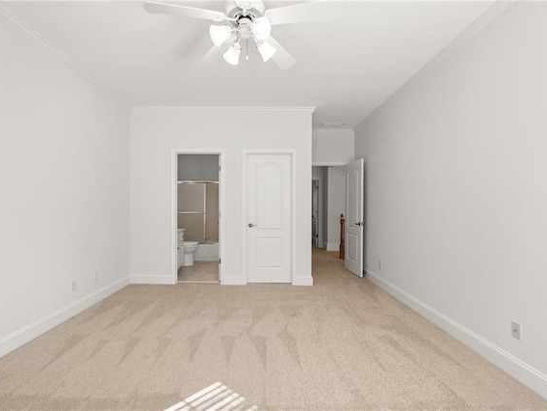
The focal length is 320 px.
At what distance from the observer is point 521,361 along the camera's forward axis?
2.26 meters

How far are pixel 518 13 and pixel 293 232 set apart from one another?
345 cm

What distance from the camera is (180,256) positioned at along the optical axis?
246 inches

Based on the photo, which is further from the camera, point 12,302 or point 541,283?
point 12,302

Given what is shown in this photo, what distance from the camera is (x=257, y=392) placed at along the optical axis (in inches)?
81.6

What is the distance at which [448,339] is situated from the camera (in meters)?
2.94

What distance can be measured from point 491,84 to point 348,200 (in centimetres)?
358

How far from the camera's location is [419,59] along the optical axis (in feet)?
10.9

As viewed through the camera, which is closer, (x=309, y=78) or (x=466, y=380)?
(x=466, y=380)

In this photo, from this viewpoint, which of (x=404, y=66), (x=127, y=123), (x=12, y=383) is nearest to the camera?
(x=12, y=383)

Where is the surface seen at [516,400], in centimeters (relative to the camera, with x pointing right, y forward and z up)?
(150, 203, -120)

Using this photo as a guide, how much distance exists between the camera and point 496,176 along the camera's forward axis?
2.50 metres

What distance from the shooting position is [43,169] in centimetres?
292

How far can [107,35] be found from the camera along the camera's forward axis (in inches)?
110

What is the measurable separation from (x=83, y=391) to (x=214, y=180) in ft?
19.7

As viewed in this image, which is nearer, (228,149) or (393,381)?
(393,381)

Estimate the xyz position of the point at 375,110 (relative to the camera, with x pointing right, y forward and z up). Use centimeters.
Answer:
(158, 507, 148)

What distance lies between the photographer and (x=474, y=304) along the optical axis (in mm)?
2746

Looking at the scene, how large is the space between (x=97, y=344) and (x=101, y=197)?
6.38ft

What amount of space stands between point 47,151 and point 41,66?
30.6 inches

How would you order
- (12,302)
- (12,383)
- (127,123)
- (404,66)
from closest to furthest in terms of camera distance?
(12,383), (12,302), (404,66), (127,123)

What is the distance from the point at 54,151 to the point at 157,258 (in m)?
2.24

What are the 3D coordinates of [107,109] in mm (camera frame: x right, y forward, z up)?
(-2173, 4160, 1253)
